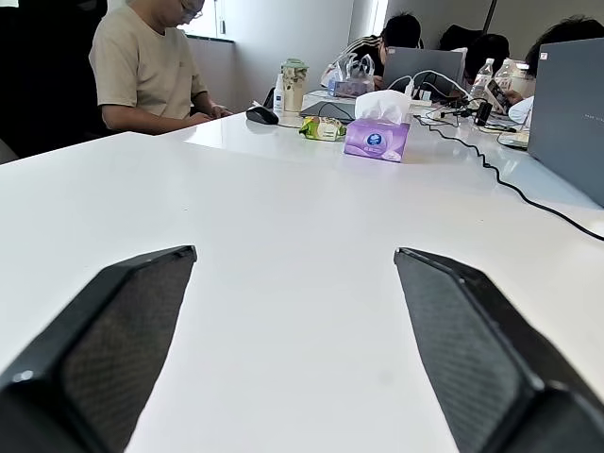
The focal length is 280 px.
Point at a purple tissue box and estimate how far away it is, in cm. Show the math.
Position in the image: (374, 139)
Edges: (346, 133), (405, 143)
Size in pixels = sqrt((405 - 346)^2 + (143 - 133)^2) = 60 px
Physical size: about 11.6 cm
Distance from the camera = focal length * physical size / size in pixels = 280 * 11.6 / 60 = 54.1 cm
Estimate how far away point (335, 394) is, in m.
0.17
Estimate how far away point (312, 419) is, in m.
0.16
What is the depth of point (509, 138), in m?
0.81
